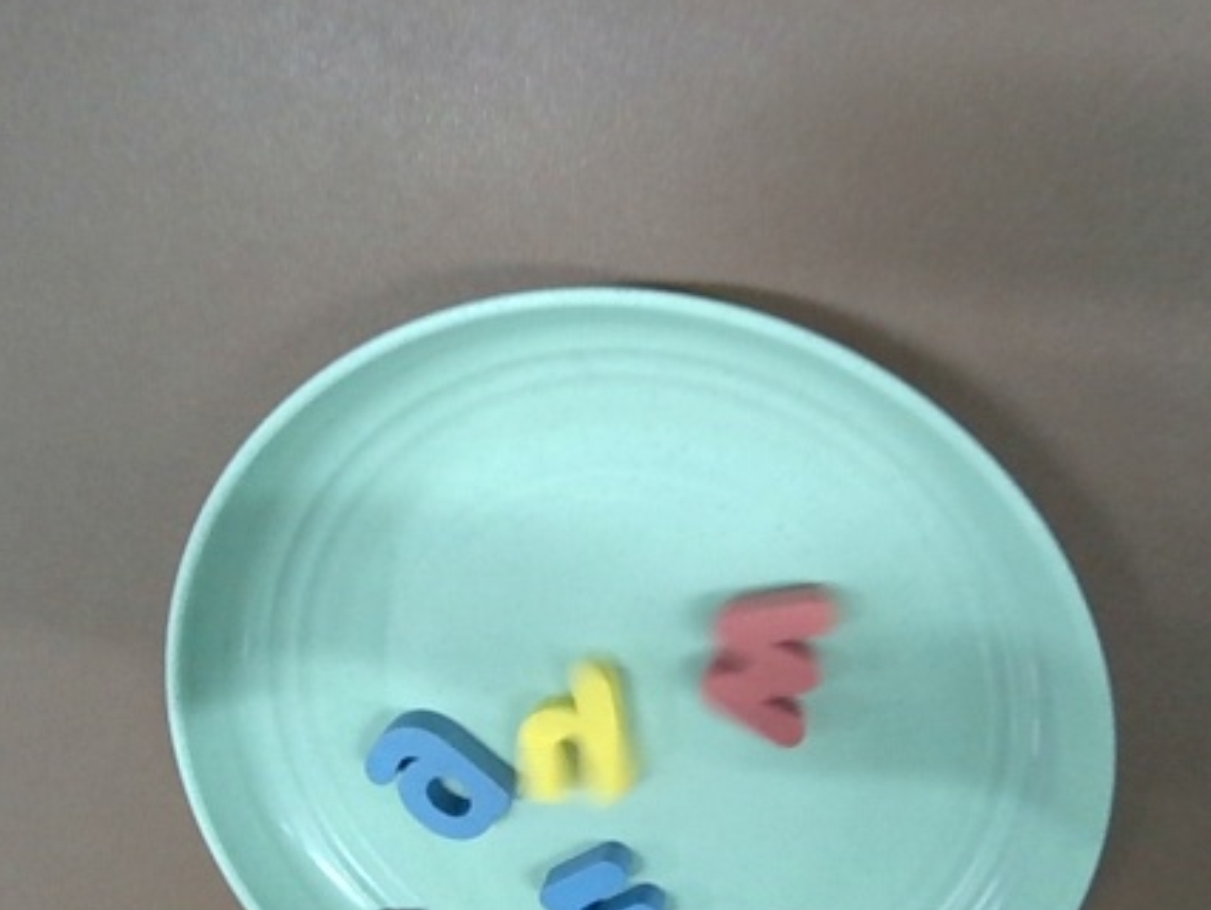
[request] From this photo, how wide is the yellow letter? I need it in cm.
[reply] 2.5 cm
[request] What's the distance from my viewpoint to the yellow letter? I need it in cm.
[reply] 24.7 cm
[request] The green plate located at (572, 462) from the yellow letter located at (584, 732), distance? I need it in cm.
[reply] 6.1 cm
